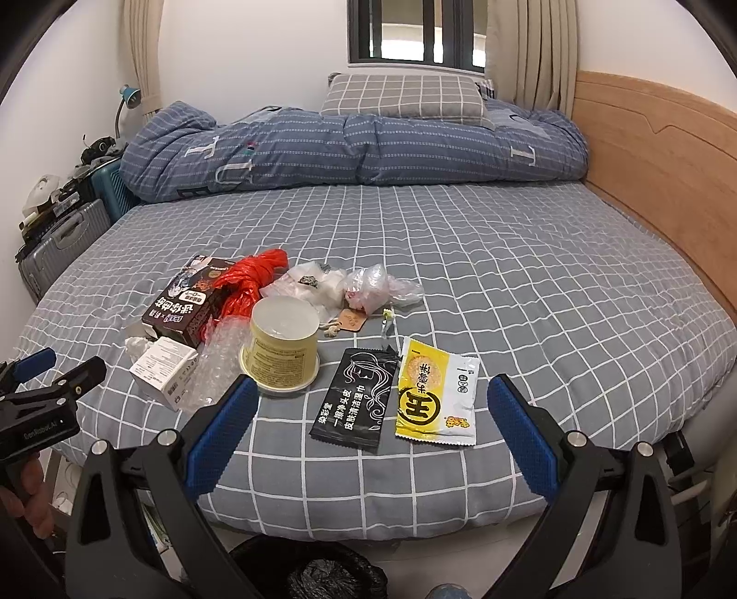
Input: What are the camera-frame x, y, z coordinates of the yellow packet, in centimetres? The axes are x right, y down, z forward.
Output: (5.9, 9.4, 26.1)
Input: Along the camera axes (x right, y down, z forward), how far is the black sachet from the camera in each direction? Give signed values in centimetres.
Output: (-1.7, 9.5, 26.1)
